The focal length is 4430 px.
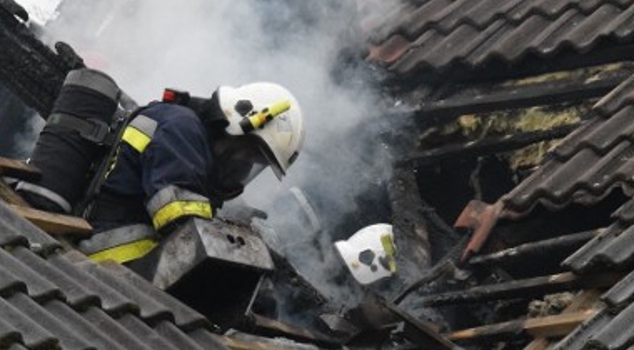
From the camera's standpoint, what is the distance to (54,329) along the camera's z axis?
1497cm

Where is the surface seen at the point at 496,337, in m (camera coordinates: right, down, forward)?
(0.74, 0.67, 18.37)

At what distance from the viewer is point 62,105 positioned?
19664 mm

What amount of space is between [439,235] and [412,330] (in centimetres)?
467

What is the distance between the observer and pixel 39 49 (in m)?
21.9

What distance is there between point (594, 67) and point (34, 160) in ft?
12.3

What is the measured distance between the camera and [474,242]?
1977cm

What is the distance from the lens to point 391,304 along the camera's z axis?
58.4ft

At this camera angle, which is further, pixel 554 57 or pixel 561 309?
pixel 554 57

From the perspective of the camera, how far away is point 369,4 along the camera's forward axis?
974 inches

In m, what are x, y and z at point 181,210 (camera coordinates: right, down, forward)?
(-0.53, 0.14, 17.40)

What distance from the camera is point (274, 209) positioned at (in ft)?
74.8

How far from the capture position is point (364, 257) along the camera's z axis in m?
21.4

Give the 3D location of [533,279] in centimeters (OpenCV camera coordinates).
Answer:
(92, 44, 1885)

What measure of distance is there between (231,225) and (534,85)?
4.90m

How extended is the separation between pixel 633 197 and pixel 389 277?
282 centimetres

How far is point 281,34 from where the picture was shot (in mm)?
24886

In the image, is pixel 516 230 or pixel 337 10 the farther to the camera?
pixel 337 10

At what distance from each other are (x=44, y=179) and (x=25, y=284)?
3714mm

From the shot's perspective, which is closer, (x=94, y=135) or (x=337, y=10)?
(x=94, y=135)

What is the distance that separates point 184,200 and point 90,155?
1892mm
